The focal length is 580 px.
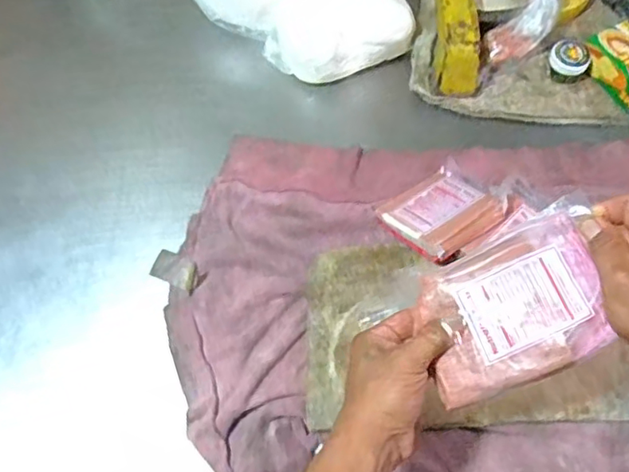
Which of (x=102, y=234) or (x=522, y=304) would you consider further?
(x=102, y=234)

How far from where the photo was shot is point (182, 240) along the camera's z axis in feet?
2.206

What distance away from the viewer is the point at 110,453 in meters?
0.622

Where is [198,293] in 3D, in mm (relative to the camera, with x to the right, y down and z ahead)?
(-125, 63, 643)

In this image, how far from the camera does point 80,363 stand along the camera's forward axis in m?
0.633

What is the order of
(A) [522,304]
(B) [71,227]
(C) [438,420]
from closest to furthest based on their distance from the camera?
(A) [522,304] < (C) [438,420] < (B) [71,227]

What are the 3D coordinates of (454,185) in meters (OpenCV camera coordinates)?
(0.158, -0.057, 0.648)

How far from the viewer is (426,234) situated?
0.597 metres

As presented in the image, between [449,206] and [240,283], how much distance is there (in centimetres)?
24.2

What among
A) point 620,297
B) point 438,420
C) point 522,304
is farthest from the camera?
point 438,420

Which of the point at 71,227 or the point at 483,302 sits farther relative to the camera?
the point at 71,227

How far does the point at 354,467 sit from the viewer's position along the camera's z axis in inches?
15.50

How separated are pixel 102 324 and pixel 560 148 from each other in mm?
581

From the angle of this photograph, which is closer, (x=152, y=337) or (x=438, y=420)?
(x=438, y=420)

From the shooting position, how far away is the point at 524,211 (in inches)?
24.41

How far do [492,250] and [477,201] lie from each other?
179 millimetres

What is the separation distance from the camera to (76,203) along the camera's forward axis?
2.308 ft

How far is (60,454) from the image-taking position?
2.012ft

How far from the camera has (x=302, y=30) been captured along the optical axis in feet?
2.446

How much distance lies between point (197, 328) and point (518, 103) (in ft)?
1.599

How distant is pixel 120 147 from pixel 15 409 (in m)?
0.314

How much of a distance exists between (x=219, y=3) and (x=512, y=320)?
1.902ft

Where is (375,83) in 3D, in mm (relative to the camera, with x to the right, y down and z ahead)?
(80, -202, 766)
